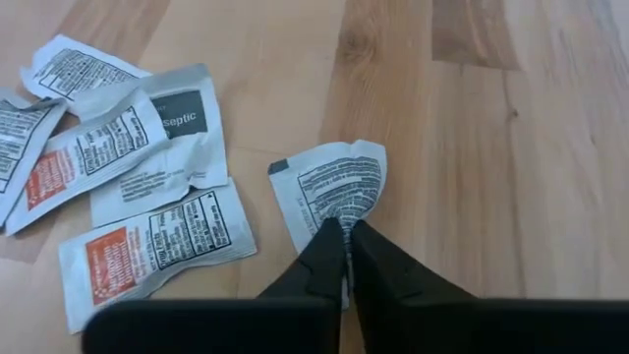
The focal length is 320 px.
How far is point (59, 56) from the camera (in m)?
0.130
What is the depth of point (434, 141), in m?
0.119
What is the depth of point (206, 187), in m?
0.109
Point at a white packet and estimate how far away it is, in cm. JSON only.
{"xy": [121, 260], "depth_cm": 10.1}
